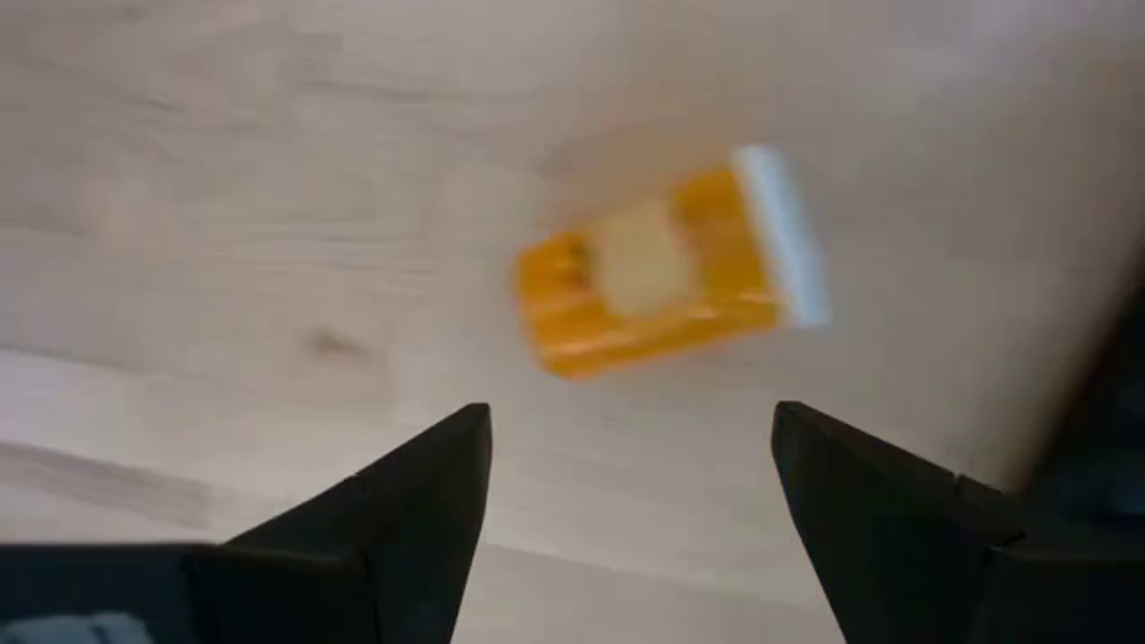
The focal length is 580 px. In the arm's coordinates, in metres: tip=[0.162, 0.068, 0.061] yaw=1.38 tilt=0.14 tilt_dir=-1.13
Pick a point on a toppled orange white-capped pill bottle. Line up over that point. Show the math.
Toppled orange white-capped pill bottle: at (689, 271)
Spot straight below the gripper: (633, 349)
Error right in the picture ≈ 0.011 m
Error up in the picture ≈ 0.021 m
Picture right, in the arm's axes = (cos(yaw), sin(yaw)) = (cos(1.38), sin(1.38)) = (0.190, 0.982)
Picture up, in the arm's axes = (-sin(yaw), cos(yaw)) = (-0.982, 0.190)
Move = error right * picture right + error up * picture up = 0.011 * (0.190, 0.982) + 0.021 * (-0.982, 0.190) = (-0.019, 0.015) m
Target = tip + move = (0.162, 0.068) + (-0.019, 0.015) = (0.143, 0.083) m
Distance to move = sqrt((-0.019)^2 + 0.015^2) = 0.024 m
Already lined up (within 0.02 m)? 0.024 >= 0.02, so no
